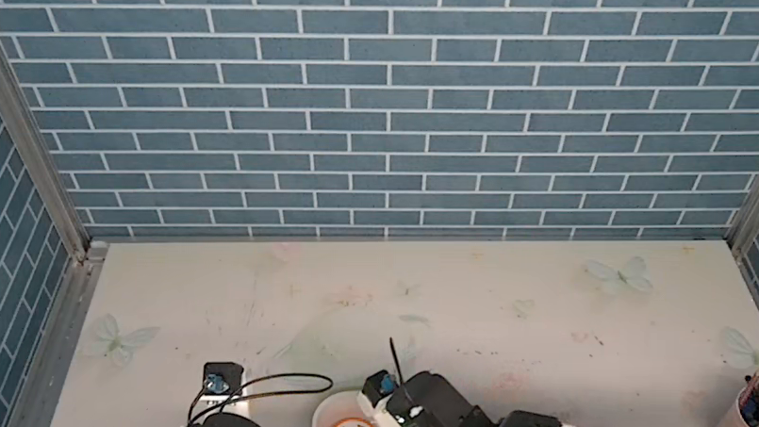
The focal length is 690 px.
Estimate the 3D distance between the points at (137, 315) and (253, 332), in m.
0.196
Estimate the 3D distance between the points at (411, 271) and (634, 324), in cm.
37.9
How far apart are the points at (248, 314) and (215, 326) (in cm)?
5.6
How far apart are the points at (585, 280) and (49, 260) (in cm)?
92.7
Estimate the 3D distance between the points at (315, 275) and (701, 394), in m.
0.639
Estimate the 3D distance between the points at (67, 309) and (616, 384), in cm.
91.0
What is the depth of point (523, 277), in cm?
118.8
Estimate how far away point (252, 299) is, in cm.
115.2
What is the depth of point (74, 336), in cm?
111.2
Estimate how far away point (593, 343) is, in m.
1.107
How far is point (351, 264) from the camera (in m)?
1.214
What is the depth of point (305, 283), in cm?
117.7
